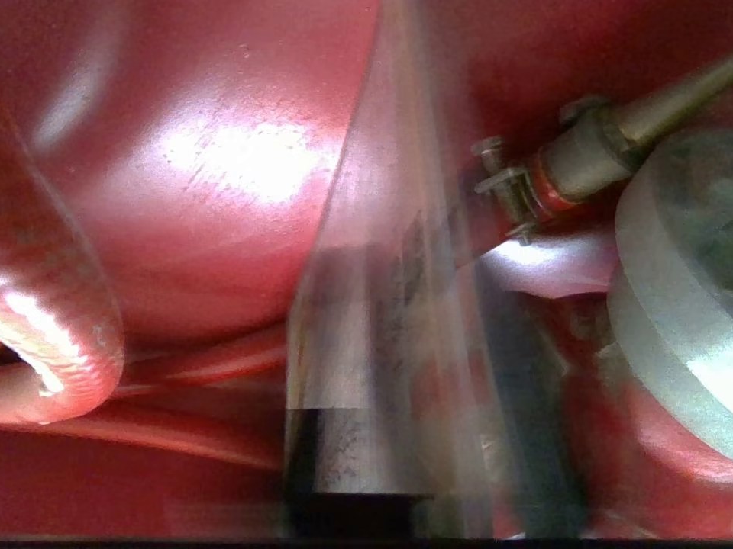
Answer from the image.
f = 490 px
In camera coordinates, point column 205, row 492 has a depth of thirty centimetres.
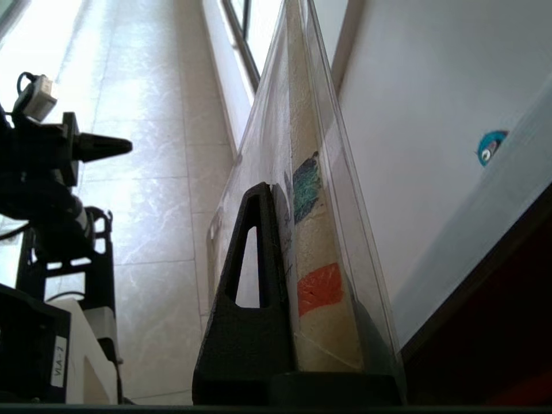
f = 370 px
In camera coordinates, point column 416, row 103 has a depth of sixty-four centimetres.
